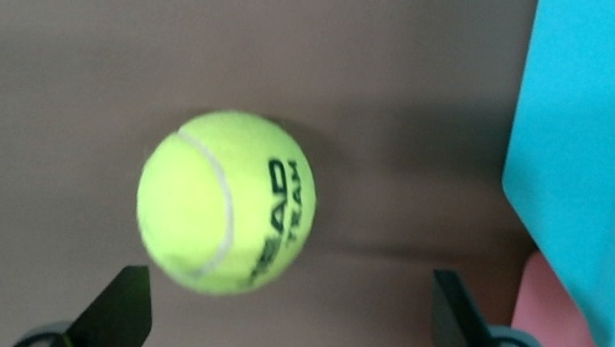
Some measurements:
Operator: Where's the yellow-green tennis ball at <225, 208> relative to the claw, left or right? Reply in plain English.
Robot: From the hand's current position, the yellow-green tennis ball at <225, 208> is to the left.
